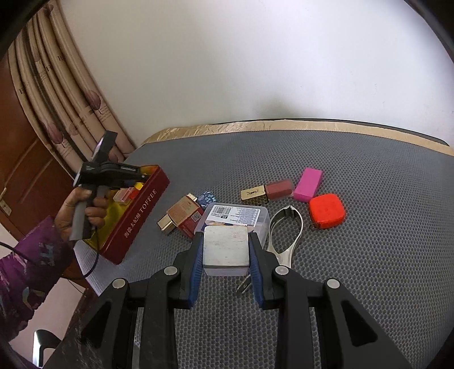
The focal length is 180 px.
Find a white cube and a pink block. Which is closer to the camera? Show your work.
White cube: pixel (226, 243), depth ≈ 10.7 cm
Pink block: pixel (306, 188), depth ≈ 23.7 cm
Compare the depths: 10.7 < 23.7
Answer: white cube
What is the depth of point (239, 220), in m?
0.214
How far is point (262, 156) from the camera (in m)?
0.349
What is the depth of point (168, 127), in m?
0.706
